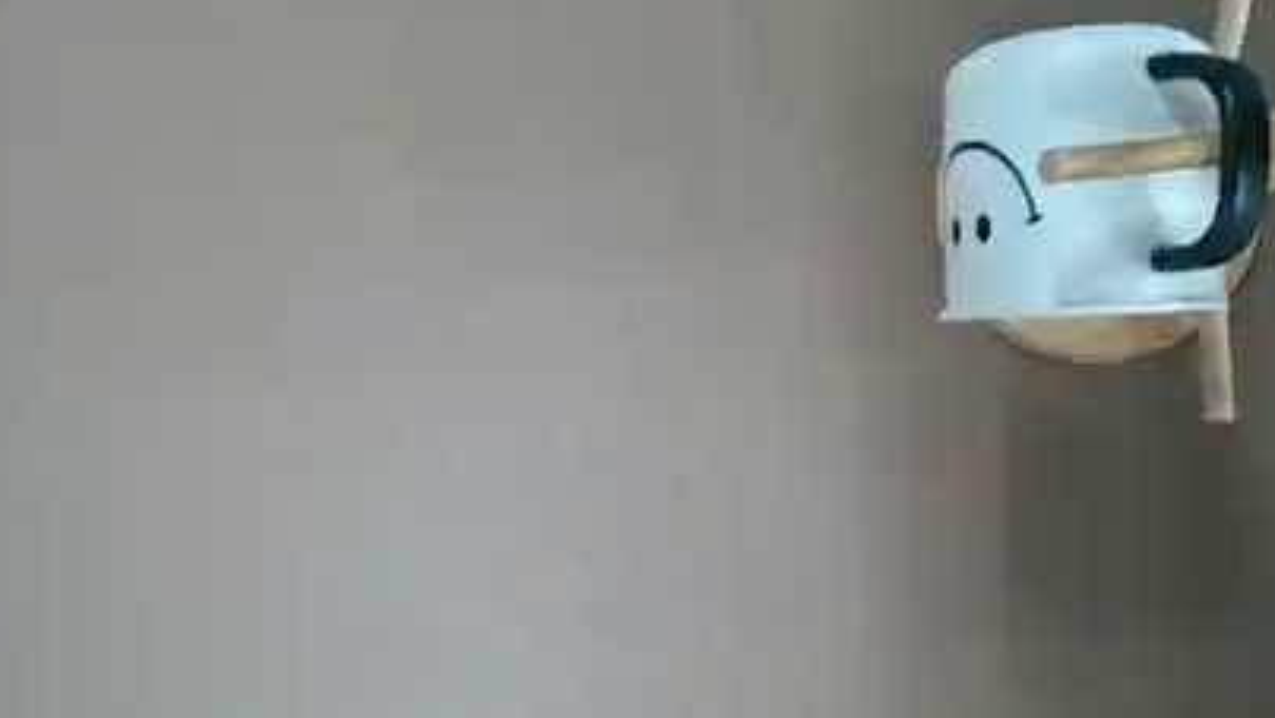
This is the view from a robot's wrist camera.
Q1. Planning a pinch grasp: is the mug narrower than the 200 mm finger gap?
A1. yes

